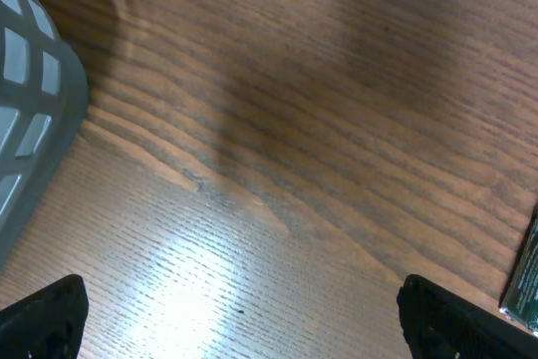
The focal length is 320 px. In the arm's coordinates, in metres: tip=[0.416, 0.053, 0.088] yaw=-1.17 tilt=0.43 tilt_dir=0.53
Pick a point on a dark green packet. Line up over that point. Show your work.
Dark green packet: pixel (528, 305)
Where the gripper would land: (248, 231)
Error right in the image ≈ 0.151 m
Error up in the image ≈ -0.035 m
Image right, in the arm's axes = (cos(yaw), sin(yaw)) = (cos(-1.17), sin(-1.17)) = (0.390, -0.921)
Image up, in the arm's axes = (-sin(yaw), cos(yaw)) = (0.921, 0.390)
Move = error right × image right + error up × image up = 0.151 × (0.390, -0.921) + (-0.035) × (0.921, 0.390) = (0.027, -0.153) m
Target = tip + move = (0.416, 0.053) + (0.027, -0.153) = (0.443, -0.100) m
Length of the move = √(0.027² + (-0.153)²) = 0.155 m
Lined up already (within 0.02 m)? 0.155 ≥ 0.02, so no
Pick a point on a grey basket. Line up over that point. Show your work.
Grey basket: pixel (3, 94)
Where the gripper would land: (248, 231)
Error right in the image ≈ -0.090 m
Error up in the image ≈ 0.065 m
Image right, in the arm's axes = (cos(yaw), sin(yaw)) = (cos(-1.17), sin(-1.17)) = (0.390, -0.921)
Image up, in the arm's axes = (-sin(yaw), cos(yaw)) = (0.921, 0.390)
Move = error right × image right + error up × image up = -0.090 × (0.390, -0.921) + 0.065 × (0.921, 0.390) = (0.025, 0.108) m
Target = tip + move = (0.416, 0.053) + (0.025, 0.108) = (0.441, 0.161) m
Length of the move = √(0.025² + 0.108²) = 0.111 m
Lined up already (within 0.02 m)? 0.111 ≥ 0.02, so no
